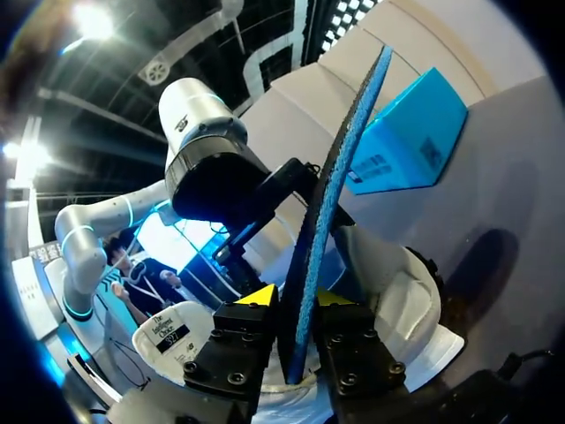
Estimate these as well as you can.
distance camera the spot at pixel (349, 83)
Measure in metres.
Estimated at 1.741 m.
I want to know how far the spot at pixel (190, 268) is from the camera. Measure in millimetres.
Maybe 1604 mm.
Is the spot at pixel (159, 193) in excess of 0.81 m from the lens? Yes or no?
No
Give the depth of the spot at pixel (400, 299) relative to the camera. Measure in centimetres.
It's 8.0 cm away.
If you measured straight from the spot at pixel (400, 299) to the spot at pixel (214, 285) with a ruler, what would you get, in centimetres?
approx 206.2 cm
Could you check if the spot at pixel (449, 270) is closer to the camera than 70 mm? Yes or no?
No
